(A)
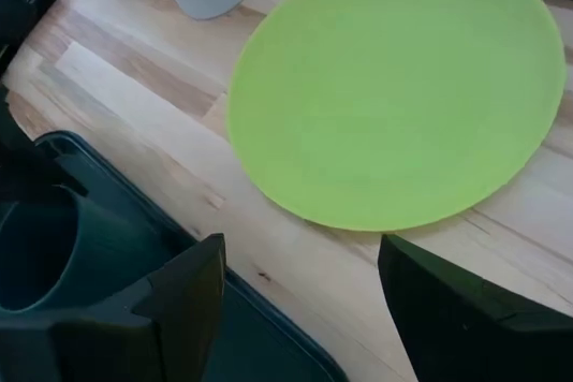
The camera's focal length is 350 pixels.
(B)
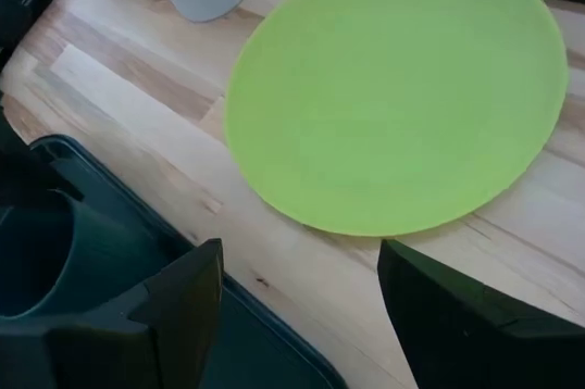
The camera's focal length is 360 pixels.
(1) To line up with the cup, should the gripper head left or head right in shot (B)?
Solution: Left.
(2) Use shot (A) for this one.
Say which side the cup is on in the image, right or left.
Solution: Left.
